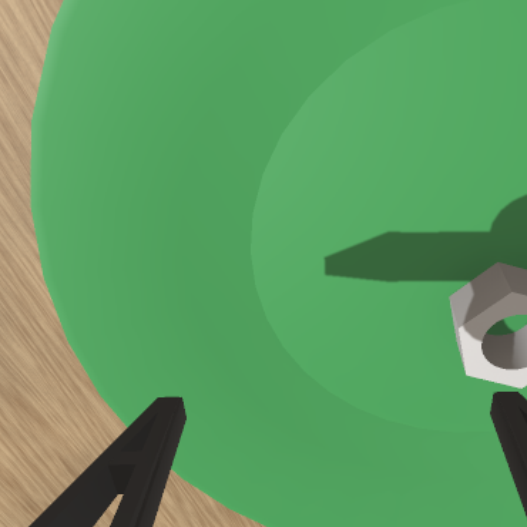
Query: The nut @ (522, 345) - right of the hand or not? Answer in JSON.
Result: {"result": true}
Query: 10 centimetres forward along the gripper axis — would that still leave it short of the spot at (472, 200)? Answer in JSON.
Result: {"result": false}
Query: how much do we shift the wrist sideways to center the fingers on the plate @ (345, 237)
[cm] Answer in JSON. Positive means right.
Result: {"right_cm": 0.3}
